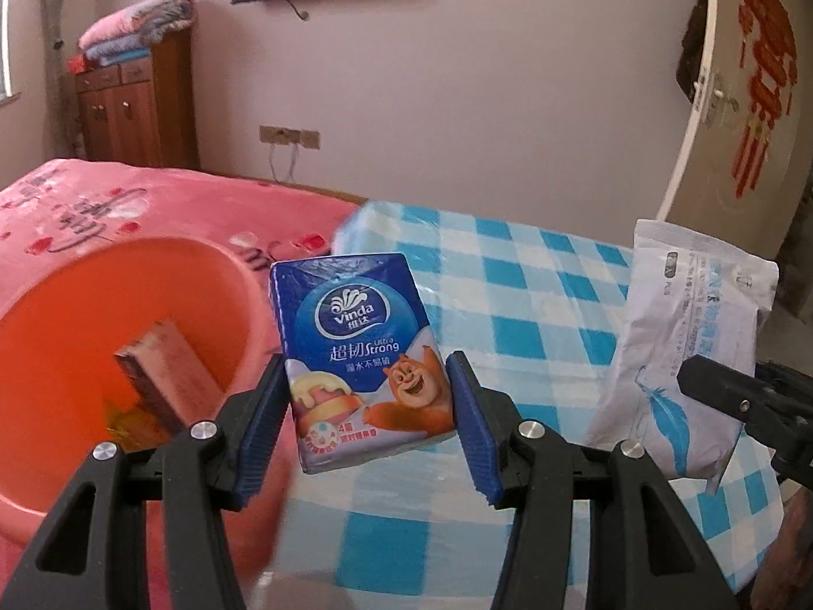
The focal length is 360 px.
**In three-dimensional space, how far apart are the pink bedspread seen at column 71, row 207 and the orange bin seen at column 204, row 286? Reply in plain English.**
Best guess: 86.9 cm.

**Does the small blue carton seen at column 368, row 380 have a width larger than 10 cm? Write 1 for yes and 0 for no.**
0

